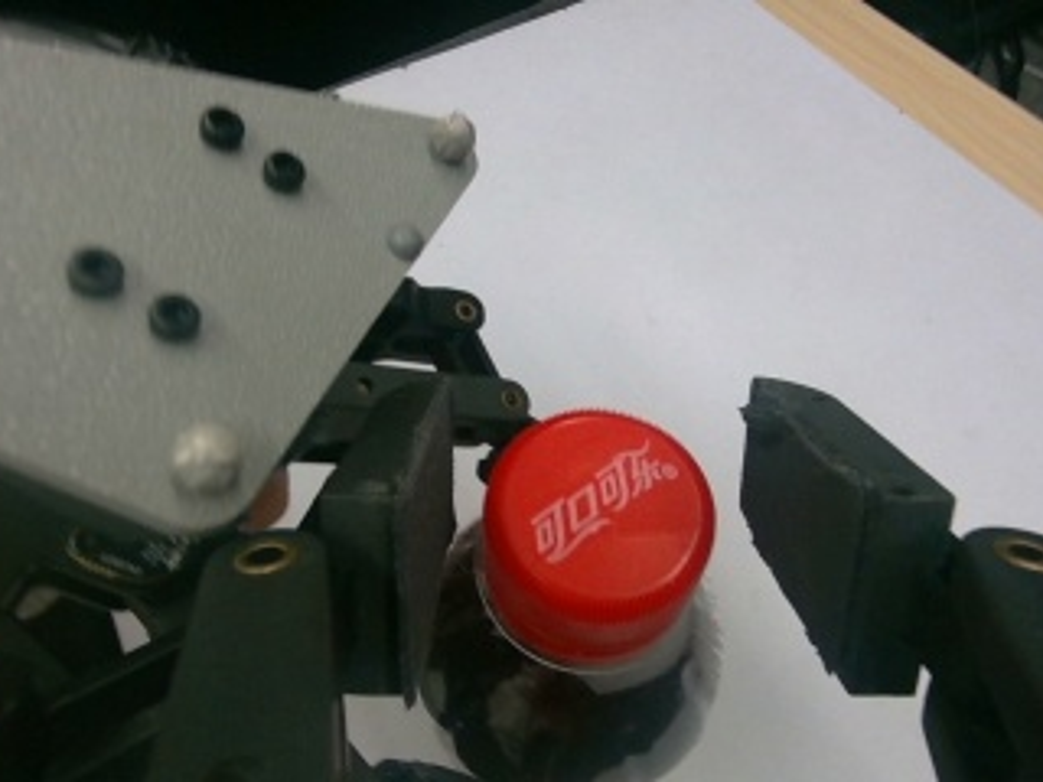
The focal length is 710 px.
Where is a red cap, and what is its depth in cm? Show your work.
Pixel: (598, 500)
Endpoints: (598, 412), (598, 663)
Span in the image = 663 - 412 = 251 px
Actual span ~ 2.9 cm
Depth = focal length * actual span / span in the image = 710 * 2.9 / 251 = 8.2 cm
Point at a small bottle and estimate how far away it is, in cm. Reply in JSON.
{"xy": [575, 663], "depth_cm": 9.7}
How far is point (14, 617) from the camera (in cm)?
7.7
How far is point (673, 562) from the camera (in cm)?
7.4
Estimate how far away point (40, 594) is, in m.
0.080
